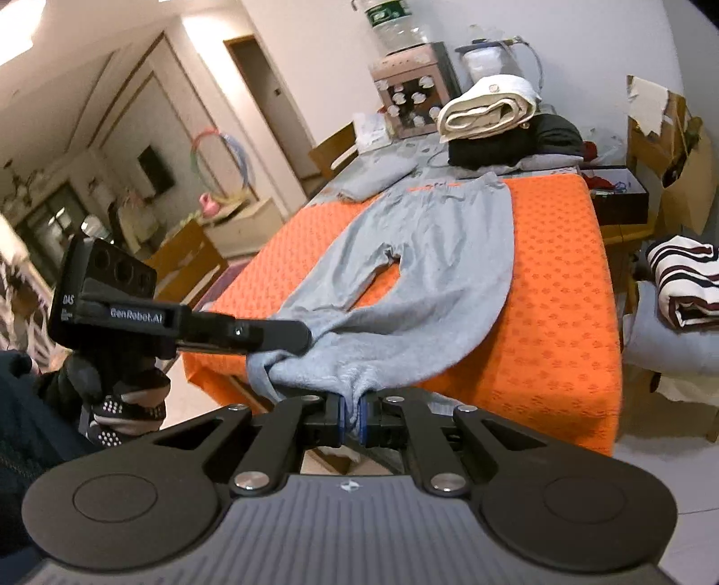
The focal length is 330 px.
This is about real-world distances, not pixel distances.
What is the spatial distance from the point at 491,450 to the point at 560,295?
15.34 inches

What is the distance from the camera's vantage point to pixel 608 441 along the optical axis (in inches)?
9.89

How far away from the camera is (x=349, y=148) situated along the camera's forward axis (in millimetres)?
1326

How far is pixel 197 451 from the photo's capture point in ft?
0.201

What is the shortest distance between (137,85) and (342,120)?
3.202 m

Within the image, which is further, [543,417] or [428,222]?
[428,222]

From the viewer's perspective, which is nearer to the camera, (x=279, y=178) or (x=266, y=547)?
(x=266, y=547)

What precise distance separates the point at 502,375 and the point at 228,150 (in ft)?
11.250

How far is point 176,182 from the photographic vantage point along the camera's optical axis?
3628mm

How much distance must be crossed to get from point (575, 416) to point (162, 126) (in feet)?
14.077

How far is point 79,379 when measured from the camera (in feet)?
0.509

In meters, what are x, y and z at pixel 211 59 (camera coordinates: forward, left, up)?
(2.297, 1.334, 2.300)

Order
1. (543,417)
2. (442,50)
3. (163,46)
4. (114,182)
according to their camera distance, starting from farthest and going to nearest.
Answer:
(114,182), (163,46), (442,50), (543,417)

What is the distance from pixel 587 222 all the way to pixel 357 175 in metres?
0.789

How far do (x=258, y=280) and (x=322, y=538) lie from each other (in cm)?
75.2

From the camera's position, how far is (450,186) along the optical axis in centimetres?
69.2

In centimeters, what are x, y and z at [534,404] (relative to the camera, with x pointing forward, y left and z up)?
(29.9, -18.8, -10.4)

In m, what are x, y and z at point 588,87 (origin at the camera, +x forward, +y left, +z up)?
(0.851, -0.917, 0.849)

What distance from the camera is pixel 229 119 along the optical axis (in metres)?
2.695

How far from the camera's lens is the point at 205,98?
258.2cm

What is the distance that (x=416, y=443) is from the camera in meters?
0.070

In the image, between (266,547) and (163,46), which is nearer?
(266,547)

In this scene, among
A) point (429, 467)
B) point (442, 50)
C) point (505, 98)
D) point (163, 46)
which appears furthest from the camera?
point (163, 46)
